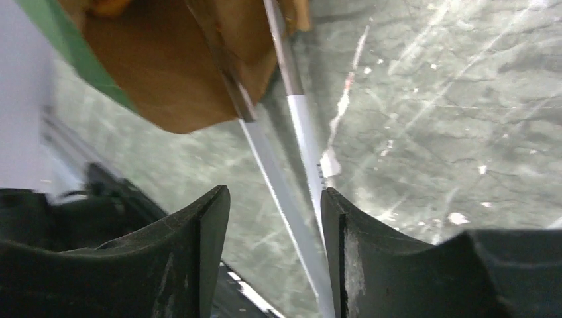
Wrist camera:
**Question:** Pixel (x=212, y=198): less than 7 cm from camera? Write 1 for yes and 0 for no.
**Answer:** 0

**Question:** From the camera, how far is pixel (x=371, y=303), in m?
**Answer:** I'd say 0.062 m.

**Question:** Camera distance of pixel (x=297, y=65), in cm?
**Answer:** Depth: 19.8 cm.

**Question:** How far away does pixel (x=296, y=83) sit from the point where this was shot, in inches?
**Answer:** I'd say 7.3 in.

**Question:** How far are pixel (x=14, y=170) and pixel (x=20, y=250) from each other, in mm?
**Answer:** Straight line: 643 mm.

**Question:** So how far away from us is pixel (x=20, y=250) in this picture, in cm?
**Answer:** Looks like 3.8 cm.

